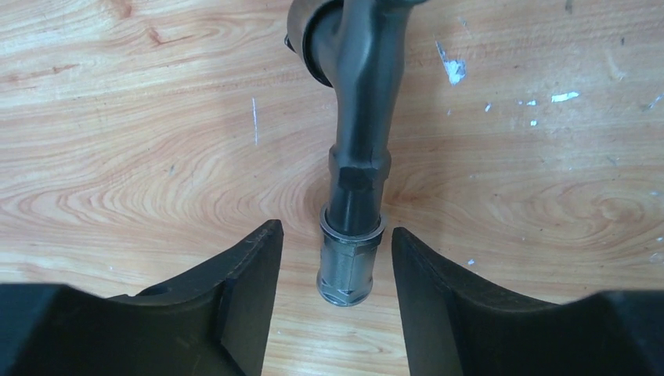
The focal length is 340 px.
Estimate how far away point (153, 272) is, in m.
0.224
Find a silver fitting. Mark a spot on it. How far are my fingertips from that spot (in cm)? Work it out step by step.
Where the fingertips would meet: pixel (336, 233), depth ≈ 14.9 cm
Silver fitting: pixel (344, 280), depth ≈ 13.7 cm
Ahead = object depth - fingertip depth = 13.7 - 14.9 = -1.2 cm
Right of the fingertips ≈ 0.3 cm
Down from the fingertips ≈ 1.7 cm
Distance = sqrt(ahead^2 + right^2 + down^2) = sqrt((-1.2)^2 + 0.3^2 + 1.7^2) = 2.1 cm
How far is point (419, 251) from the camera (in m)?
0.111
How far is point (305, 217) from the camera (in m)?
0.175
